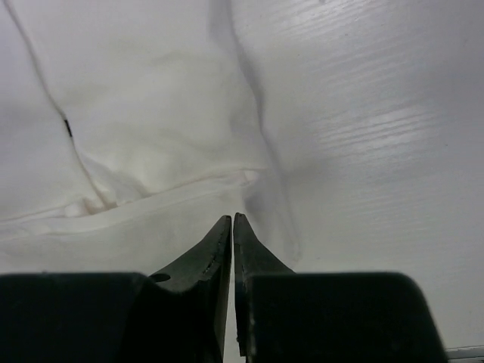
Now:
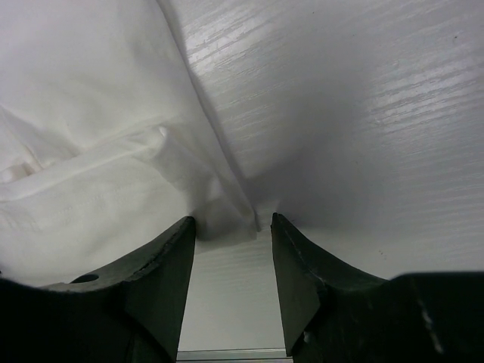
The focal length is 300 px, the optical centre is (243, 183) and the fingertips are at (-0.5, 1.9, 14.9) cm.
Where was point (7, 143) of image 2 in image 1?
[76, 181]
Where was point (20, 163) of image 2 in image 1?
[80, 199]
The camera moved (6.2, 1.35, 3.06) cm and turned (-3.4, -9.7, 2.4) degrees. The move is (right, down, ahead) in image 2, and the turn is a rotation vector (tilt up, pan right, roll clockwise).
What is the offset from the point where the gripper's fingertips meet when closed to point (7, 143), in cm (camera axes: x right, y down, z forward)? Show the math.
Match in image 1: (76, 181)
Lens distortion: small
With the camera's turn undone = (76, 181) rotated by (3.4, 9.7, -2.4) degrees = (137, 169)
Shift in x = 137 - 7 = 130 px
Pixels from centre = 137 - 243 = -106 px
Depth = (focal length * move right - pixels from centre * move ahead) / shift = (300 * 6.2 - (-106) * 3.06) / 130 = (1860 - (-324.36)) / 130 = 2184.36 / 130 = 16.8 cm
Right of the camera: about -13.4 cm
Down from the camera: about -2.3 cm
From the fingertips = (right, down, depth) - fingertips = (-13.4, -2.3, 16.8) - (-0.5, 1.9, 14.9) = (-12.9, -4.2, 1.9) cm
Between the fingers? no
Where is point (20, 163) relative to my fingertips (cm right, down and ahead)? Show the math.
Match in image 1: (80, 199)
Lens distortion: small
With the camera's turn undone = (80, 199) rotated by (3.4, 9.7, -2.4) degrees = (141, 186)
Shift in x = 141 - 20 = 121 px
Pixels from centre = 141 - 243 = -102 px
Depth = (focal length * move right - pixels from centre * move ahead) / shift = (300 * 6.2 - (-102) * 3.06) / 121 = (1860 - (-312.12)) / 121 = 2172.12 / 121 = 18.0 cm
Right of the camera: about -13.6 cm
Down from the camera: about -1.2 cm
From the fingertips = (right, down, depth) - fingertips = (-13.6, -1.2, 18.0) - (-0.5, 1.9, 14.9) = (-13.1, -3.1, 3.1) cm
Between the fingers? no
